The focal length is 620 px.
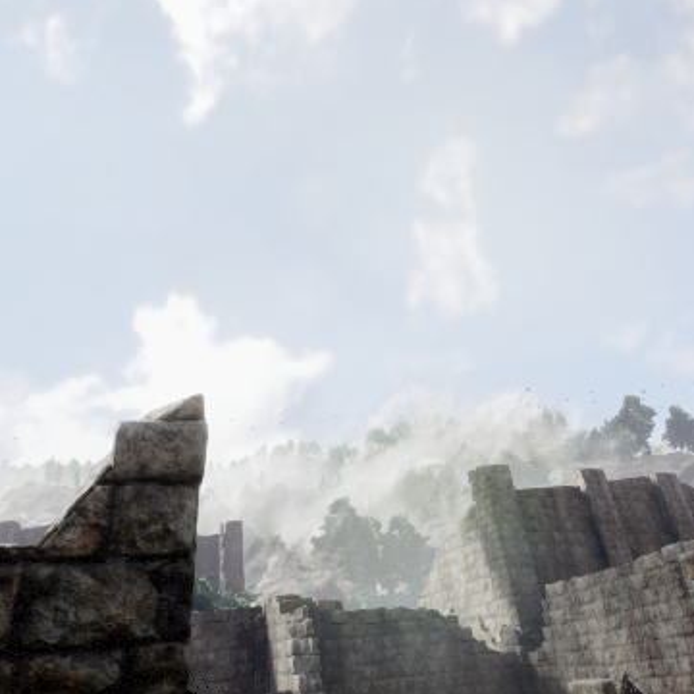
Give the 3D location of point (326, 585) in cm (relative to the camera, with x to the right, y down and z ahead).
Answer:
(-278, 2957, 8271)

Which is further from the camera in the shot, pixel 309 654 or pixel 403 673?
pixel 403 673

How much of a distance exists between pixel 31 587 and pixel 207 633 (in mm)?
20367

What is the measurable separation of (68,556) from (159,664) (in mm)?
647

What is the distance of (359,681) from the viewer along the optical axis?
22.2 metres

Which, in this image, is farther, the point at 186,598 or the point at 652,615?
the point at 652,615

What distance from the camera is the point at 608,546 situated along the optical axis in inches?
1083

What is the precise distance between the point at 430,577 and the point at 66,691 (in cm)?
3060

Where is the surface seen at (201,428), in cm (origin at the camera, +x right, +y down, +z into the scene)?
(-83, 44, 353)

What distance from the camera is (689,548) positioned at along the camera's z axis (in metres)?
17.3

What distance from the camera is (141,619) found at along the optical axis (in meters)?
3.05

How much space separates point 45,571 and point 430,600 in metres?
30.9

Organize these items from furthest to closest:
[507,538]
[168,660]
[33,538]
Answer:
[33,538] > [507,538] > [168,660]

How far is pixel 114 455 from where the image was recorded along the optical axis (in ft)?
10.9

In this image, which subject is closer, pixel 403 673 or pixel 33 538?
pixel 403 673

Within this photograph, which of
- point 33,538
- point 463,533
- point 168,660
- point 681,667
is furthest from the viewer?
point 33,538

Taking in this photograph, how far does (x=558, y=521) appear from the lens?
27.7 m

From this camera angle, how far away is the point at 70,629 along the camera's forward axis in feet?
9.62

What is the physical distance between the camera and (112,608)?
9.92 ft

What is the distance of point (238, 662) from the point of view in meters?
21.3

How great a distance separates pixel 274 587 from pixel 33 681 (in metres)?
86.9

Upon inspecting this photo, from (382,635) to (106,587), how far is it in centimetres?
2202

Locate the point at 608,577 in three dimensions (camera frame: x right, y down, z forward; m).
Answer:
(7.97, 6.92, 20.16)
